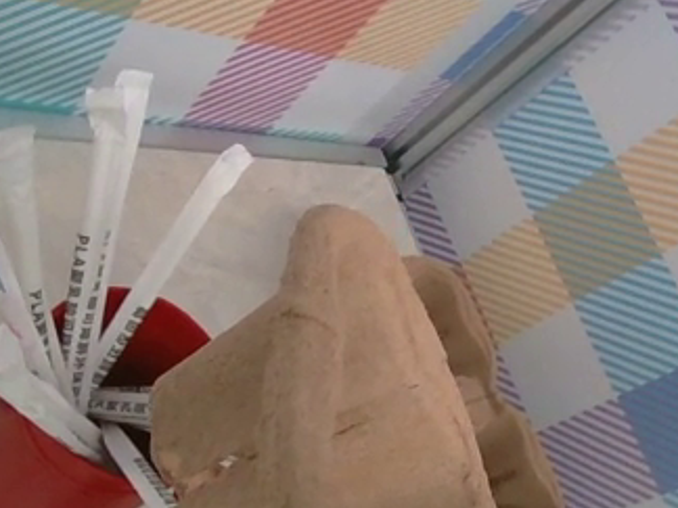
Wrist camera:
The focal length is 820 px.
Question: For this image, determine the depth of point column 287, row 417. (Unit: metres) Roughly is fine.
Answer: I'd say 0.10 m.

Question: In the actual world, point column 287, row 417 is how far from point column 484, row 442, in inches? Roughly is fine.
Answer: 19 in or so.

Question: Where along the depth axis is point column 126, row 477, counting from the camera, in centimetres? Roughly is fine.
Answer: I'd estimate 32 cm.

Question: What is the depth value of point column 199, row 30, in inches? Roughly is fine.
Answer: About 22 in from the camera.

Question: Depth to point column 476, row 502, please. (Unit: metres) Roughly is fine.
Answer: About 0.11 m from the camera.

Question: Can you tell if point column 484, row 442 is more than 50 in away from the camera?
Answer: No.

